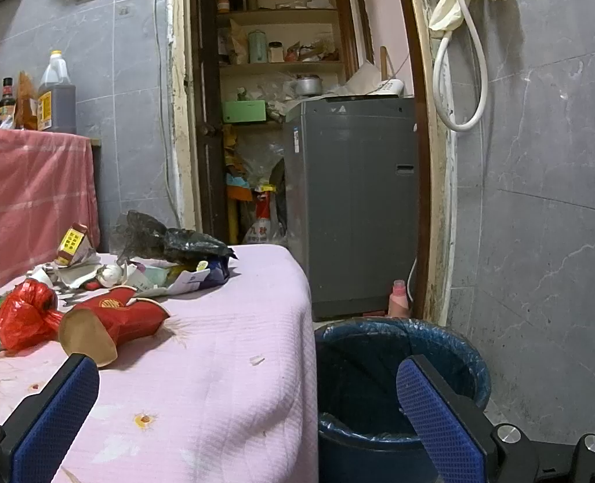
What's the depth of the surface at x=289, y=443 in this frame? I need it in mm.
224mm
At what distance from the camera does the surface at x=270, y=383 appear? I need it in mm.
252mm
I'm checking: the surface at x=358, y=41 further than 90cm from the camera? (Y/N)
Y
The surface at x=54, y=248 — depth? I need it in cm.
58.2cm
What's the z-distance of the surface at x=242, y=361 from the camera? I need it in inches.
10.8in
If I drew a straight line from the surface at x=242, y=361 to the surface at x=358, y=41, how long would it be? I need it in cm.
213.2cm
